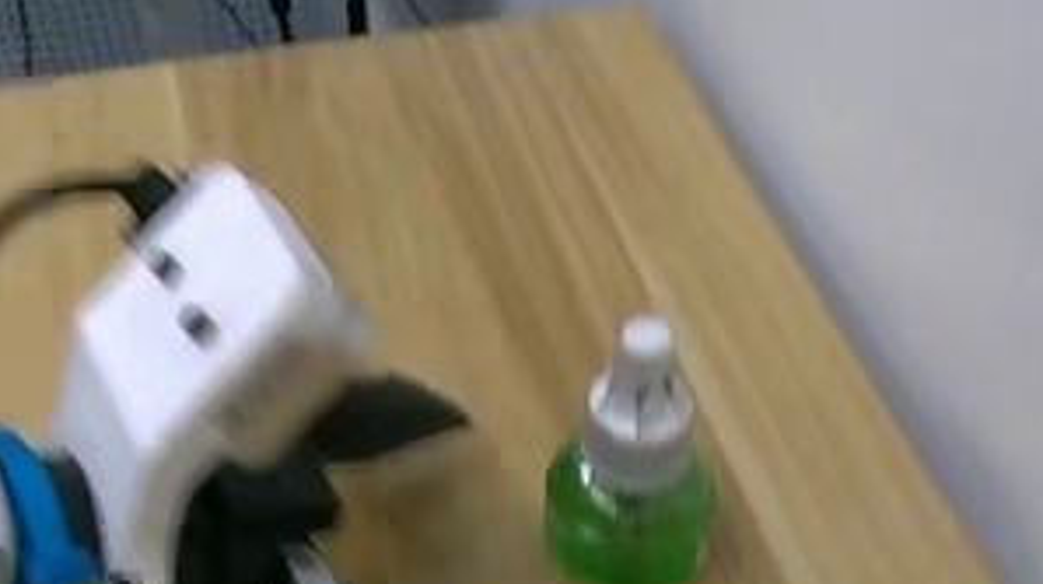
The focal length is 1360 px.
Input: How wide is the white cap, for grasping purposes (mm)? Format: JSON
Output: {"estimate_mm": 27}
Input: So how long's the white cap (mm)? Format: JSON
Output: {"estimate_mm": 46}
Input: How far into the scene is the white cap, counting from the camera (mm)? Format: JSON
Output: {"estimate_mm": 338}
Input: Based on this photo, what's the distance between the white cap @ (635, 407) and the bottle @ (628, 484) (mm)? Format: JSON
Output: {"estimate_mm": 23}
